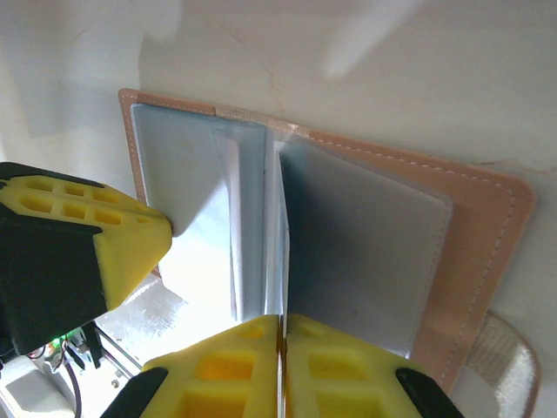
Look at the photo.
(1) If I'm looking through this camera, how far away is pixel [268, 134] (millimetres)? Answer in a sentence.
Solution: The photo places pixel [268, 134] at a depth of 115mm.
(2) I want to know how far pixel [269, 153] is from pixel [175, 246]. (Unit: millimetres) Answer in a sentence.
Solution: The 3D distance between pixel [269, 153] and pixel [175, 246] comes to 72mm.
(3) Of the two, pixel [175, 246] and pixel [550, 202], which one is farther back? Answer in a sentence.
Solution: Of pixel [175, 246] and pixel [550, 202], the more remote from the camera is pixel [175, 246].
(4) Depth ordering question: pixel [269, 153] in front of pixel [272, 398] relative to the camera? Write 1 for yes and 0 for no.
Solution: 0
(5) Can you tell how far pixel [75, 259] is from the camera (millimetres)? Answer in a sentence.
Solution: Along the camera's viewing axis, pixel [75, 259] is 119mm out.
(6) What's the distance between pixel [422, 111] and pixel [75, 259] (millimetres)? Answer in a sentence.
Solution: As the crow flies, pixel [422, 111] to pixel [75, 259] is 120mm.
(7) Straight-line distance, pixel [550, 202] to pixel [272, 398] (millimetres)? Answer in a sentence.
Solution: A string stretched from pixel [550, 202] to pixel [272, 398] would measure 73mm.
